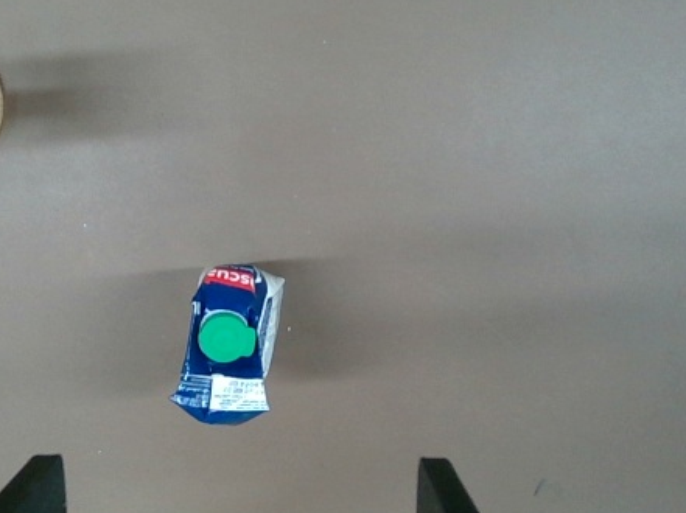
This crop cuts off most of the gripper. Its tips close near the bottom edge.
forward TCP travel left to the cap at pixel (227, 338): 8.7 in.
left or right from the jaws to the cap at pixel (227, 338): Left.
